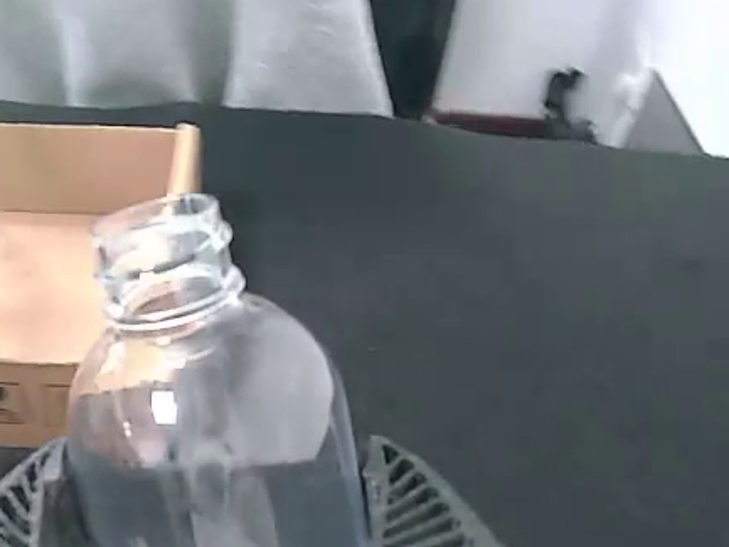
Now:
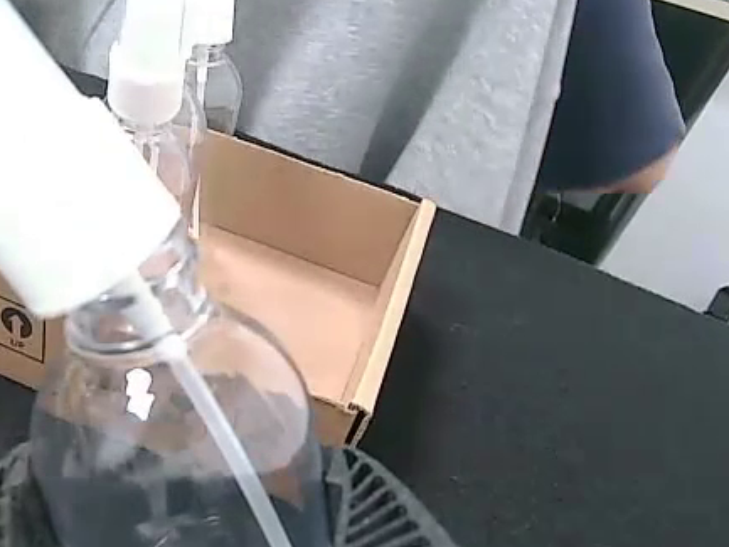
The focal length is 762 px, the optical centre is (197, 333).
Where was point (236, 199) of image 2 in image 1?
[12, 180]
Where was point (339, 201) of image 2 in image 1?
[103, 150]
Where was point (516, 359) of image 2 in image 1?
[310, 237]
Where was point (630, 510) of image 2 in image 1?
[432, 339]
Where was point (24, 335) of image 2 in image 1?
out of view
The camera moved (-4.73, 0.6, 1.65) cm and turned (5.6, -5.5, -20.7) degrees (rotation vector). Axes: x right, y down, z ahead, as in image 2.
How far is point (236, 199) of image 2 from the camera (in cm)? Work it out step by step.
In image 1: (12, 180)
Lens distortion: small
Corrected for the turn = (12, 180) rotated by (-5.6, 5.5, 20.7) degrees = (139, 216)
Disparity in x = 139 - 236 = -97 px
Pixels from centre = 139 - 197 = -58 px
Depth = (focal length × move right - pixels from centre × move ahead) / disparity = (762 × (-4.73) - (-58) × 1.65) / (-97) = (-3604.26 - (-95.7)) / (-97) = -3508.56 / (-97) = 36.2 cm
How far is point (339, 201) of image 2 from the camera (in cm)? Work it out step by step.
In image 1: (103, 150)
Lens distortion: small
Corrected for the turn = (103, 150) rotated by (-5.6, 5.5, 20.7) degrees = (232, 218)
Disparity in x = 232 - 339 = -107 px
Pixels from centre = 232 - 197 = 35 px
Depth = (focal length × move right - pixels from centre × move ahead) / disparity = (762 × (-4.73) - 35 × 1.65) / (-107) = (-3604.26 - 57.75) / (-107) = -3662.01 / (-107) = 34.2 cm
